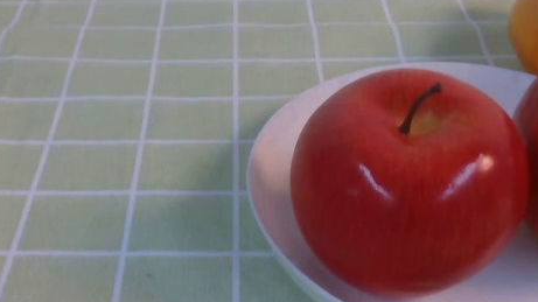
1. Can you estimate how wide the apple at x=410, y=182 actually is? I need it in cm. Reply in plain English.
In reality, the apple at x=410, y=182 is 8.1 cm wide.
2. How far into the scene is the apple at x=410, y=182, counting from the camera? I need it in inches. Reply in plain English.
The apple at x=410, y=182 sits 8.9 in from the camera.
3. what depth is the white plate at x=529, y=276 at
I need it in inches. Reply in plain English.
The white plate at x=529, y=276 sits 11.0 in from the camera.
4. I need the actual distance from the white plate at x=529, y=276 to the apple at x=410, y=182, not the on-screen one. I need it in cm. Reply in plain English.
The direct distance between the white plate at x=529, y=276 and the apple at x=410, y=182 works out to 9.0 cm.
